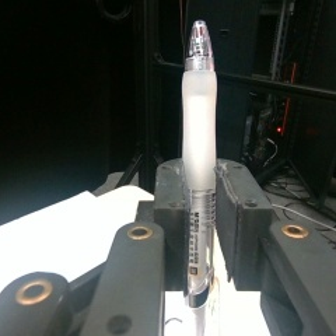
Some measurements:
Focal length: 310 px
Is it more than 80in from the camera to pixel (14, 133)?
No.

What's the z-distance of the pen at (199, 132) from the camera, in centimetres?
8.3cm.

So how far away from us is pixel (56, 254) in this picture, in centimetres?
39.3cm.

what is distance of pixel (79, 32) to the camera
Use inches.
44.6in.

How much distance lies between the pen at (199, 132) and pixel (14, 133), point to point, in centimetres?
106.6cm.

